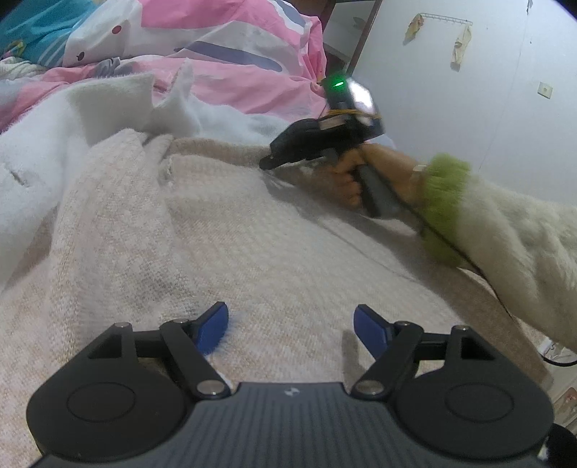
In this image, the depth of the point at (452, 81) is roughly 109.0 cm.
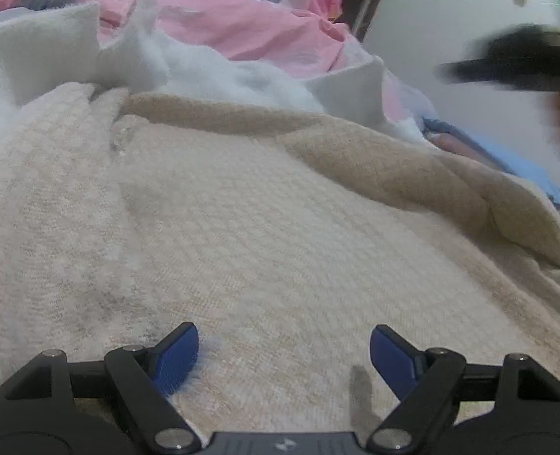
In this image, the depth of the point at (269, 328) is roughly 17.5 cm.
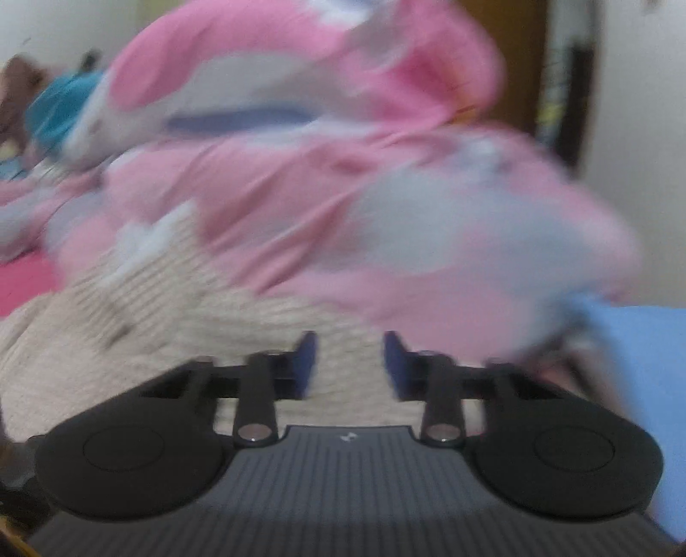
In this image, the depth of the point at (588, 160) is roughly 130.4 cm.
